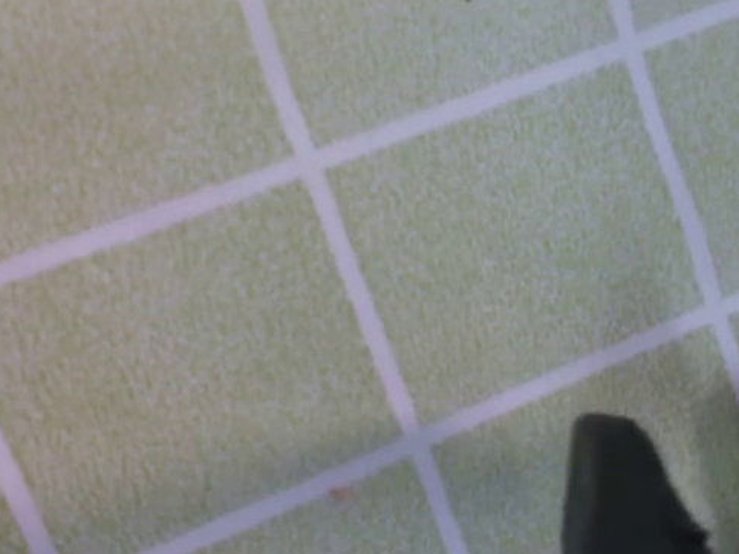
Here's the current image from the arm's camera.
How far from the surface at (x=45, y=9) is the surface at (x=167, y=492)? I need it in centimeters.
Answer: 6.0 cm.
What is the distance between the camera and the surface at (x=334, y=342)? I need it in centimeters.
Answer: 12.1 cm.
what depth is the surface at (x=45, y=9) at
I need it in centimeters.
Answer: 11.3 cm.
